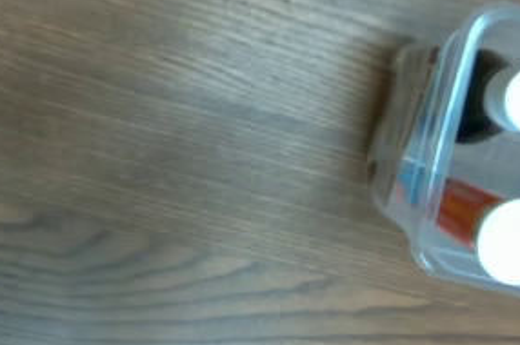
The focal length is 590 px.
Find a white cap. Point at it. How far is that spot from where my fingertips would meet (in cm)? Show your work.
Where the fingertips would meet: at (247, 305), depth ≈ 9.5 cm
White cap: at (519, 233), depth ≈ 23.3 cm
Forward = object depth - fingertip depth = 23.3 - 9.5 = 13.8 cm
Right of the fingertips ≈ 10.6 cm
Down from the fingertips ≈ 2.1 cm
Total distance = sqrt(forward^2 + right^2 + down^2) = sqrt(13.8^2 + 10.6^2 + 2.1^2) = 17.5 cm
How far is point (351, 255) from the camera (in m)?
0.37
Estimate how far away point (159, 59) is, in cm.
34.5
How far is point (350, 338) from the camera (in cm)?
37.0
